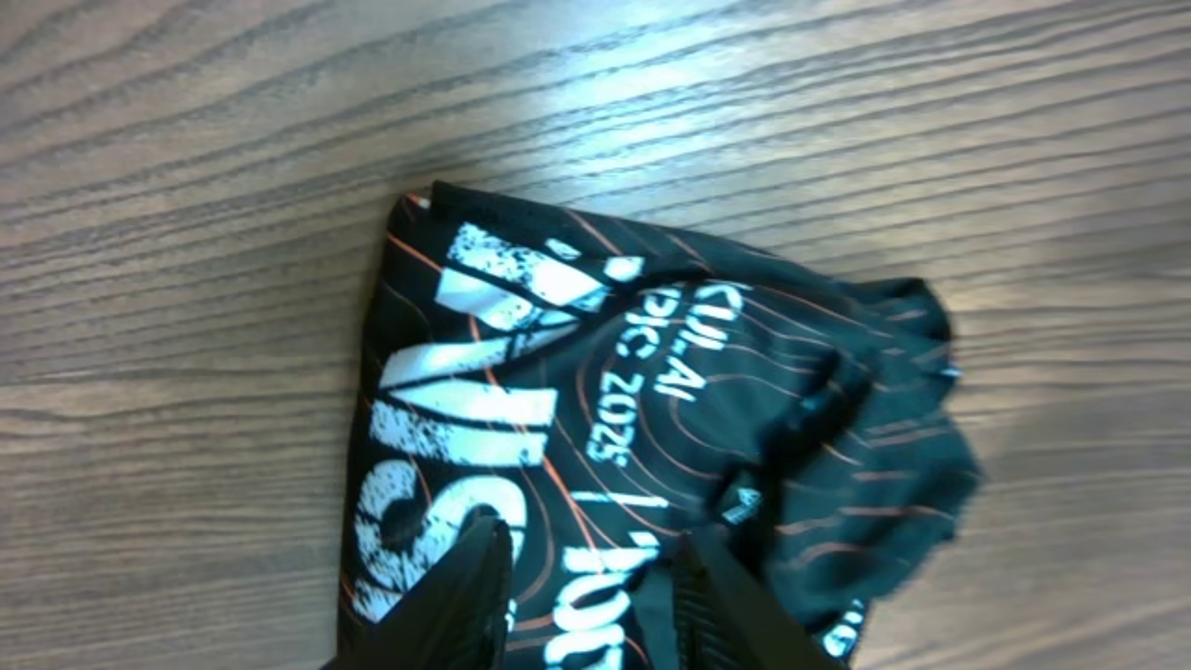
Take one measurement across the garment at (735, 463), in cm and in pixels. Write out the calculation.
Physical span ~ 19.5 cm
Edge pixels: (357, 408), (967, 497)
Apparent span = sqrt((967 - 357)**2 + (497 - 408)**2) = 616 px
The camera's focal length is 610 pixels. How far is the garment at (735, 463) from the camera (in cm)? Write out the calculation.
Depth = focal length * physical span / apparent span = 610 * 19.5 / 616 = 19.3 cm
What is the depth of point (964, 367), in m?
0.230
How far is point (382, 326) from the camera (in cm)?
18.1
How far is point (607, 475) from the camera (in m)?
0.188
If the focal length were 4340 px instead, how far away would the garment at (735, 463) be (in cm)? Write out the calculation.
Depth = focal length * physical span / apparent span = 4340 * 19.5 / 616 = 137.4 cm
